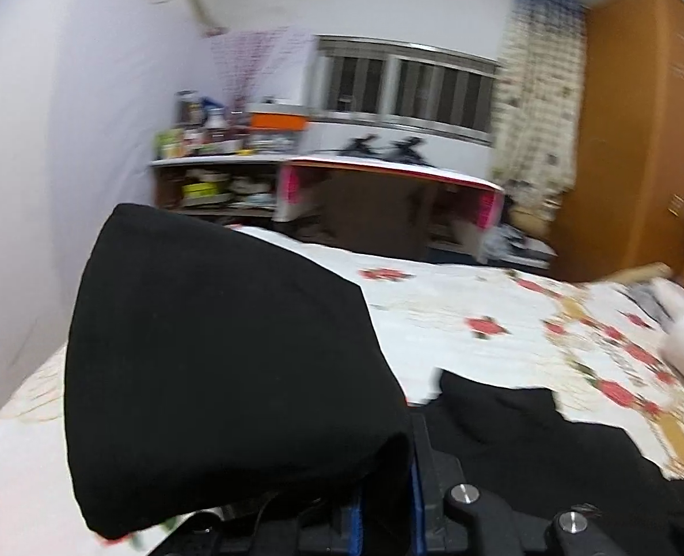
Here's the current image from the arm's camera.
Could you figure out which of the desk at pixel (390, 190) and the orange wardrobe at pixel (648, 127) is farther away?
The desk.
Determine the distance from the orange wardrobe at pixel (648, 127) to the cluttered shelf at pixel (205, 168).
2.01 meters.
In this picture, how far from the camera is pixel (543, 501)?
0.28 meters.
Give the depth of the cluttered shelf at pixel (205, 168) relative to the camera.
1.62 meters.
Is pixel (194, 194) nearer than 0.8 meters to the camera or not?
No.
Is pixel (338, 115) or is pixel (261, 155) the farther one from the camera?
Pixel (338, 115).
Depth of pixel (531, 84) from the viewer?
1.52 meters.
